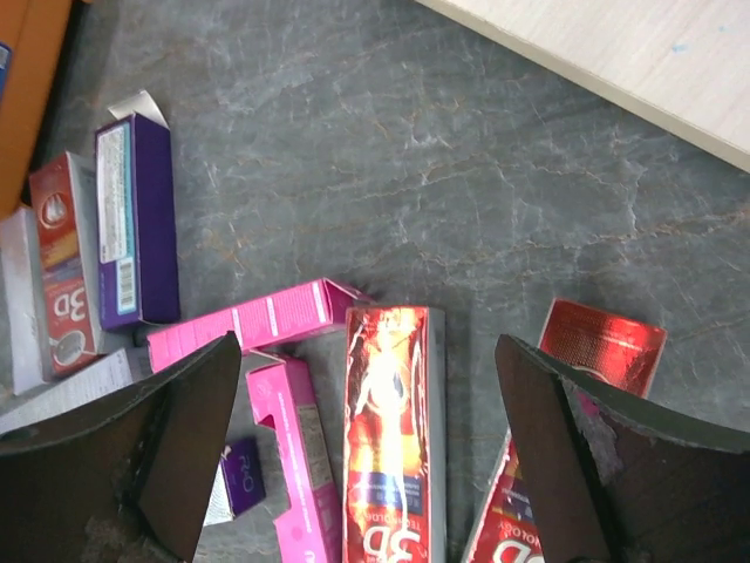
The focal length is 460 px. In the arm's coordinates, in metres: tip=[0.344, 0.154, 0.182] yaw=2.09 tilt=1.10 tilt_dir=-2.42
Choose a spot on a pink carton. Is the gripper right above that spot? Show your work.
Pink carton: pixel (308, 310)
Going straight down, the gripper lands at: (464, 360)
Offset right in the picture ≈ -0.096 m
Offset up in the picture ≈ 0.034 m
Picture right, in the arm's axes = (cos(yaw), sin(yaw)) = (cos(2.09), sin(2.09)) = (-0.496, 0.868)
Picture up, in the arm's axes = (-sin(yaw), cos(yaw)) = (-0.868, -0.496)
Move = offset right · picture right + offset up · picture up = -0.096 · (-0.496, 0.868) + 0.034 · (-0.868, -0.496) = (0.018, -0.100) m
New position = tip + move = (0.344, 0.154) + (0.018, -0.100) = (0.362, 0.054) m
Distance to move = √(0.018² + (-0.100)²) = 0.102 m
Lined up (within 0.02 m)? 0.102 ≥ 0.02, so no
